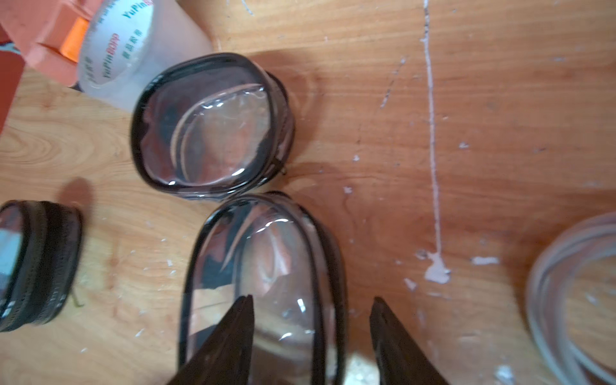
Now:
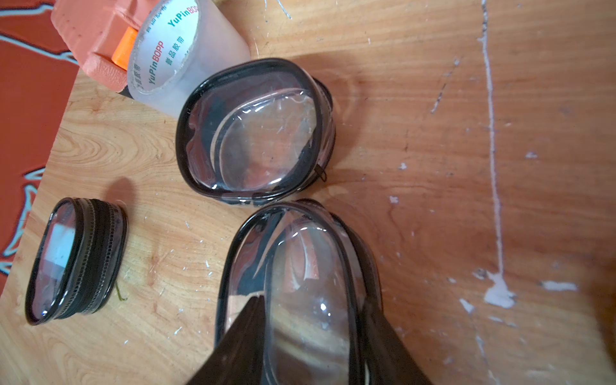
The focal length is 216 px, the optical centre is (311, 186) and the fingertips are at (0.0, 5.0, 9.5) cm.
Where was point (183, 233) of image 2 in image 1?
[144, 232]
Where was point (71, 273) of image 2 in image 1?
[16, 281]
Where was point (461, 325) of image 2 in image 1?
[405, 302]
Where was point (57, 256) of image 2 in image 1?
[1, 264]
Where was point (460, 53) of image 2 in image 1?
[405, 53]
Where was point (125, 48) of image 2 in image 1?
[76, 40]
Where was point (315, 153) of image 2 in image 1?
[270, 147]
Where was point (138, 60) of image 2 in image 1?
[89, 52]
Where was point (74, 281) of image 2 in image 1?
[21, 290]
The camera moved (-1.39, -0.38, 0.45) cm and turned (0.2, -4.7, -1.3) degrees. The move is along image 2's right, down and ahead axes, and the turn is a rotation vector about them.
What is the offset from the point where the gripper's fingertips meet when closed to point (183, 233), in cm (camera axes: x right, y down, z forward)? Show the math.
Match in image 1: (144, 232)
Lens distortion: small
With the camera's turn undone = (144, 232) rotated by (-0.2, 4.7, 1.3) degrees = (170, 227)
Disparity in x = 170 - 183 = -13 px
Pixels from centre = 170 - 311 = -141 px
Depth = (focal length · move right - pixels from centre · move ahead) / disparity = (216 · (-1.39) - (-141) · 0.45) / (-13) = (-300.24 - (-63.45)) / (-13) = -236.79 / (-13) = 18.2 cm
Right of the camera ≈ -10.8 cm
Down from the camera ≈ 3.7 cm
From the fingertips = (right, down, depth) - fingertips = (-10.8, 3.7, 18.2) - (0.0, 5.0, 9.5) = (-10.8, -1.3, 8.7) cm
Between the fingers? no
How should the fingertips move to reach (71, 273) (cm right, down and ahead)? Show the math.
Match in image 1: (16, 281)
Lens distortion: small
With the camera's turn undone = (16, 281) rotated by (-0.2, 4.7, 1.3) degrees = (60, 267)
Disparity in x = 60 - 71 = -11 px
Pixels from centre = 60 - 311 = -251 px
Depth = (focal length · move right - pixels from centre · move ahead) / disparity = (216 · (-1.39) - (-251) · 0.45) / (-11) = (-300.24 - (-112.95)) / (-11) = -187.29 / (-11) = 17.0 cm
Right of the camera ≈ -19.0 cm
Down from the camera ≈ 6.4 cm
From the fingertips = (right, down, depth) - fingertips = (-19.0, 6.4, 17.0) - (0.0, 5.0, 9.5) = (-19.0, 1.4, 7.5) cm
Between the fingers? no
